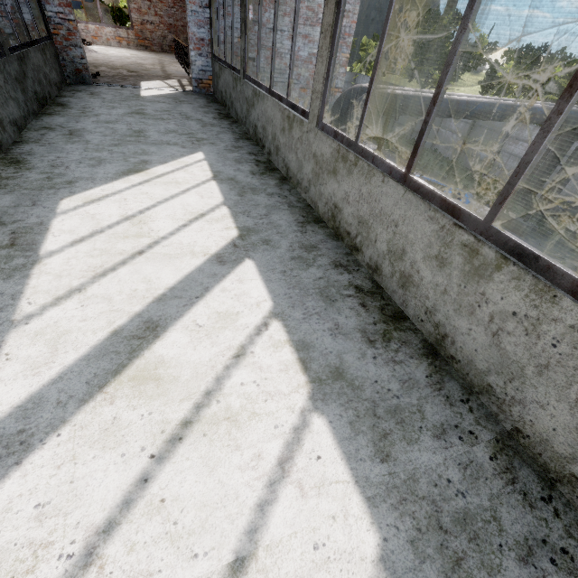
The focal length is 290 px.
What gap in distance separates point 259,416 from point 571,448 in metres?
1.50

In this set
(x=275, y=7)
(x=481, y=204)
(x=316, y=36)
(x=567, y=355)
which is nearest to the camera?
(x=567, y=355)

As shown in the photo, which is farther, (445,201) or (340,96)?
(340,96)

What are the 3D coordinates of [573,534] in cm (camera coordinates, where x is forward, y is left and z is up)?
(131, -129, -111)

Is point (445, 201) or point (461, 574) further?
point (445, 201)

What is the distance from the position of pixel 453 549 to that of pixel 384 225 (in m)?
1.97

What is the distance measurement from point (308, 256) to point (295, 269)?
0.80 ft

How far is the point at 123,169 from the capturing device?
366cm

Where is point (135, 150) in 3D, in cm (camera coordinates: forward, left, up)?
(420, 224, 201)

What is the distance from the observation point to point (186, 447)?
1.39 meters

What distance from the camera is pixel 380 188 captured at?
2318mm

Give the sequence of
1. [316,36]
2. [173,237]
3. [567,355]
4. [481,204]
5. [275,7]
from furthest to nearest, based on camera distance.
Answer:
1. [481,204]
2. [316,36]
3. [275,7]
4. [173,237]
5. [567,355]

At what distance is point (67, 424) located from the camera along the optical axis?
140cm

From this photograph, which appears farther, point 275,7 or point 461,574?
point 275,7

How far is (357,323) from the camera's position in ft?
6.98

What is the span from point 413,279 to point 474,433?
1.03 m

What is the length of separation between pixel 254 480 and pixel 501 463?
1279mm

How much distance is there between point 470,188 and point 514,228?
4767 millimetres

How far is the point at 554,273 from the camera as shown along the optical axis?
1.34 metres

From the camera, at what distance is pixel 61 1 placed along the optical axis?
20.0ft

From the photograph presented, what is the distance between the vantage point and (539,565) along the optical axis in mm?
1211

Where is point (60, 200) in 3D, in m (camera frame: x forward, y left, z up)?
(2.92, 2.31, 0.89)

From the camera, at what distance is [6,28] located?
20.0ft
